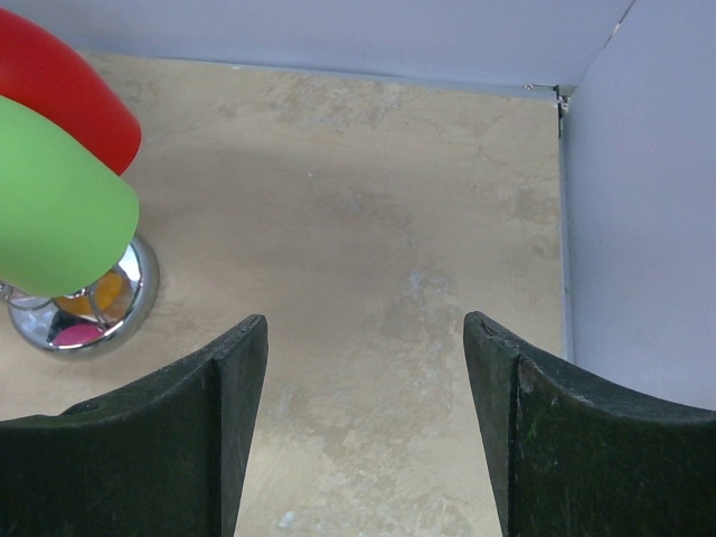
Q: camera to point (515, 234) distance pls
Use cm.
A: ~48.4 cm.
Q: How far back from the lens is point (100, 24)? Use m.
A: ~0.545 m.
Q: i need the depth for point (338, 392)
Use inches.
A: ~16.9 in.
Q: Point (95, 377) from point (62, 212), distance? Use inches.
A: ~11.4 in.
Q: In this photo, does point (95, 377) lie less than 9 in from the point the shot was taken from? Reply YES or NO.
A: NO.
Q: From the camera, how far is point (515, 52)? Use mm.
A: ~525 mm.
